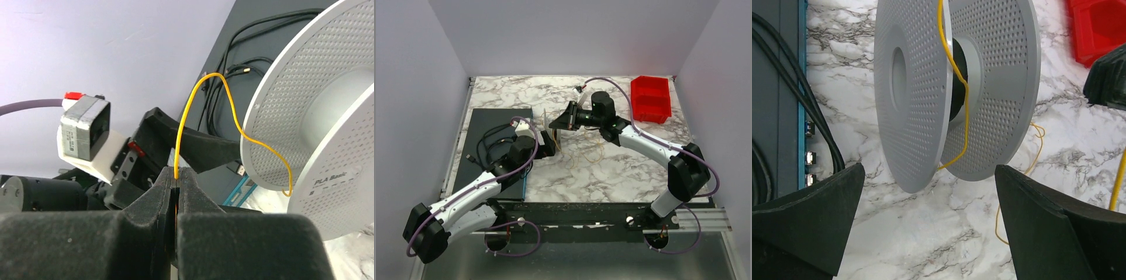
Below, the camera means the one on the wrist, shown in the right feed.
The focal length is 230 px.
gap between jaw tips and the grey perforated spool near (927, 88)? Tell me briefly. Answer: The grey perforated spool near (927, 88) is located 53 mm from the end effector's fingertips.
